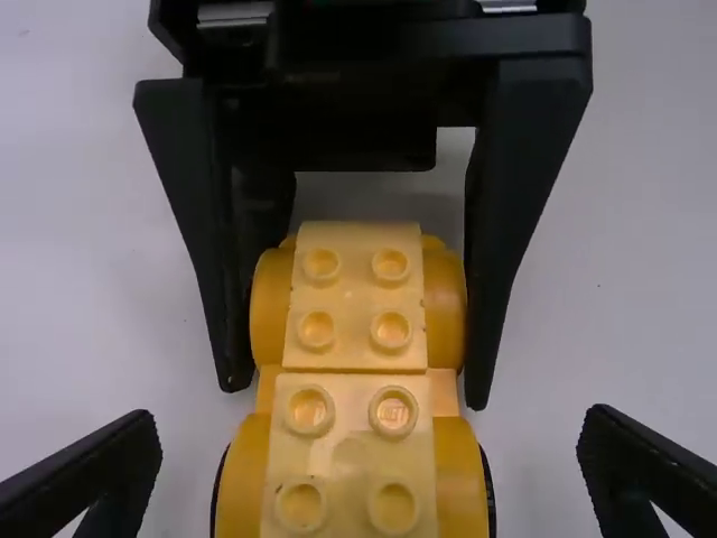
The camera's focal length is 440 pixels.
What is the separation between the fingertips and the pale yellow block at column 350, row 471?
11 millimetres
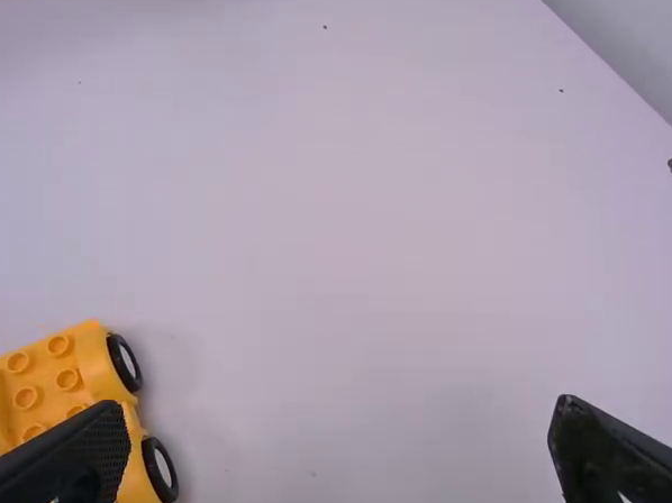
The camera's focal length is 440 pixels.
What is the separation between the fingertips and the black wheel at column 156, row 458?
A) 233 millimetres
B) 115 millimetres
B
